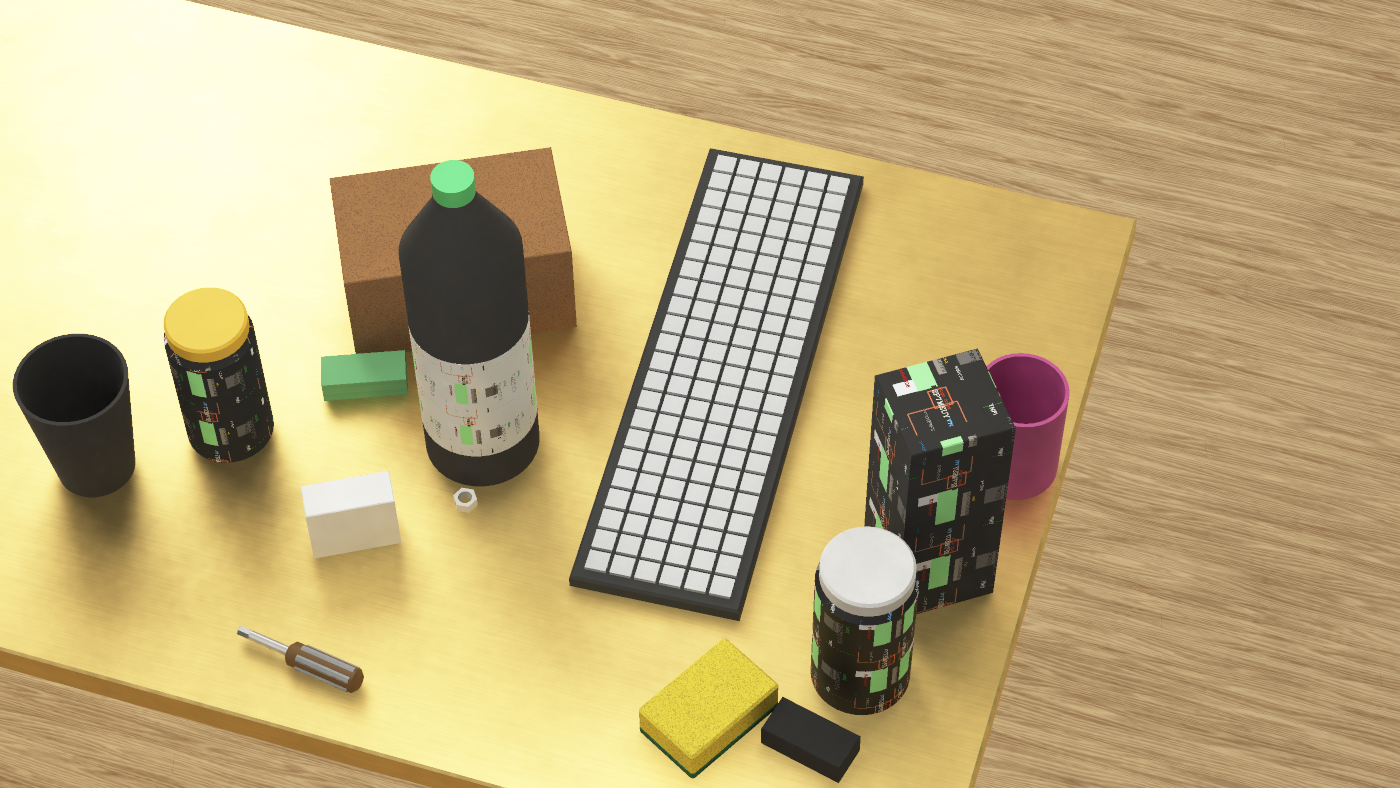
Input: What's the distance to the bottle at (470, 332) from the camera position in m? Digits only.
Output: 2.06
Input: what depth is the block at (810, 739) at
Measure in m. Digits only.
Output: 2.06
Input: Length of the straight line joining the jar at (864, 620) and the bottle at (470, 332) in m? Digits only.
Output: 0.35
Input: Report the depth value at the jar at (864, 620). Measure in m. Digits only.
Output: 1.99
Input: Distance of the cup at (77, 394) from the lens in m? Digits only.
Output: 2.21
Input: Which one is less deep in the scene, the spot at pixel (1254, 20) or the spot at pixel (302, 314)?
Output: spot at pixel (302, 314)
